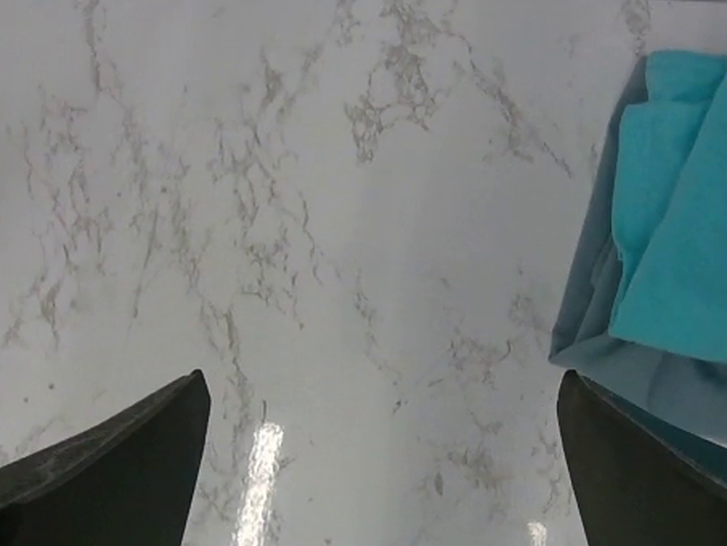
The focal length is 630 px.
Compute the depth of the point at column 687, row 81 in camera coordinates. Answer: Close to 13.7 in.
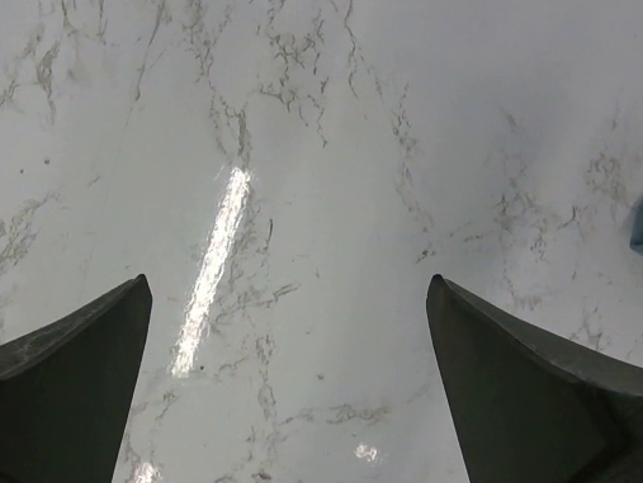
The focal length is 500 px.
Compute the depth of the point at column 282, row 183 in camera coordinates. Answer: Close to 11.7 in.
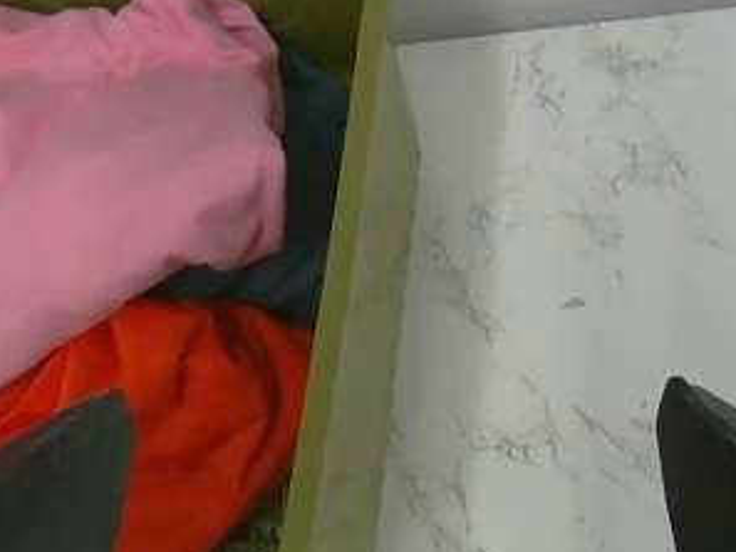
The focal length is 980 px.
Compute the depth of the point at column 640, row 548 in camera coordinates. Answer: Close to 17.1 in.
